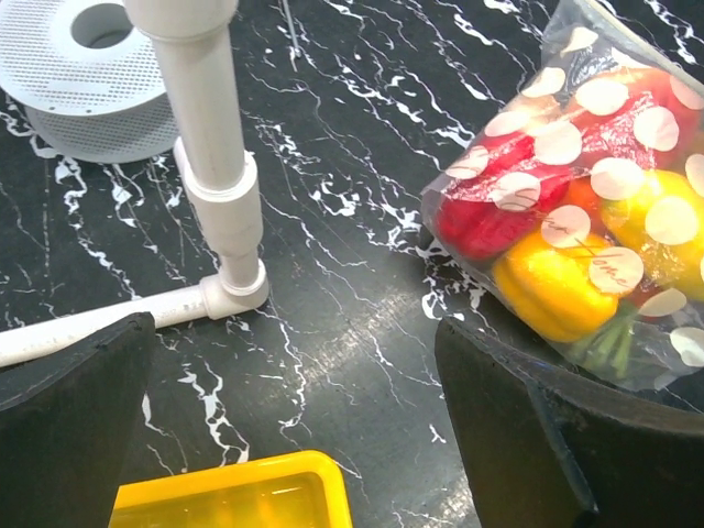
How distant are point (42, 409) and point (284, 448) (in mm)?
275

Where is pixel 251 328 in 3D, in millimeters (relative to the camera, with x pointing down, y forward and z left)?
(50, 366, 79)

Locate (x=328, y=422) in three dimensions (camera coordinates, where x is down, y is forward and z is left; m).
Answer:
(0.116, 0.345, 0.018)

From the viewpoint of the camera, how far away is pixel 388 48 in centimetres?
49.1

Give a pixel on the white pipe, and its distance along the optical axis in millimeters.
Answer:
[211, 165], 194 millimeters

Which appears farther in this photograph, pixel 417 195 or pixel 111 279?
pixel 417 195

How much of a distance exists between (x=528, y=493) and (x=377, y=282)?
298 millimetres

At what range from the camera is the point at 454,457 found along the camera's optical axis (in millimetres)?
345

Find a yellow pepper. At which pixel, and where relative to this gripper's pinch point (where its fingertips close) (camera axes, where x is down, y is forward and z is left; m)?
(552,286), offset (-0.004, 0.183, -0.151)

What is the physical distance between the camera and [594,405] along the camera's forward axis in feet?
0.270

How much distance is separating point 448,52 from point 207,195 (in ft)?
1.234

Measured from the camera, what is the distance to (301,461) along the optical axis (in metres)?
0.275

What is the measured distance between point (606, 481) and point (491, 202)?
0.267 meters

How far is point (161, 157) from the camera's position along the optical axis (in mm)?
418

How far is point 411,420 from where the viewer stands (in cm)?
35.2

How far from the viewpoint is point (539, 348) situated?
383 mm

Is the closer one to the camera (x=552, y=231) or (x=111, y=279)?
(x=552, y=231)

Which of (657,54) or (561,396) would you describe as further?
(657,54)

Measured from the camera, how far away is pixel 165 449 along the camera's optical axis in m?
0.325

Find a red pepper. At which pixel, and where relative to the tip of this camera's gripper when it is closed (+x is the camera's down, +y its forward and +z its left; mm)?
[492, 215], offset (-52, 180, -111)
